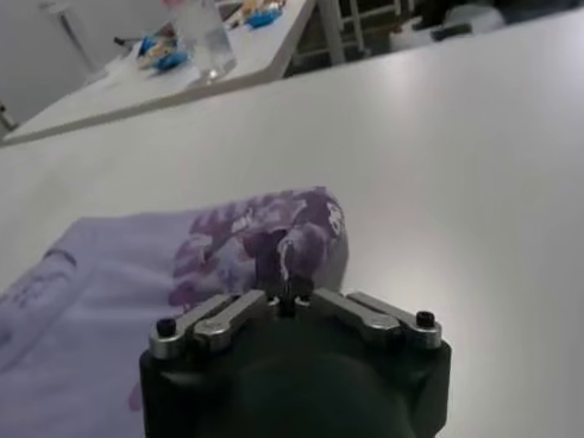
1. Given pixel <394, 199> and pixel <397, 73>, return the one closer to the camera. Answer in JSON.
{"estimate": "pixel <394, 199>"}
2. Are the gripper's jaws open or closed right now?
They look closed.
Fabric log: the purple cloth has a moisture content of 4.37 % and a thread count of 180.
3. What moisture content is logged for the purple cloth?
4.37 %
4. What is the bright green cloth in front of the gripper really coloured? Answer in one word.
Purple
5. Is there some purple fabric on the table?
Yes, a piece of purple fabric is lying on the table.
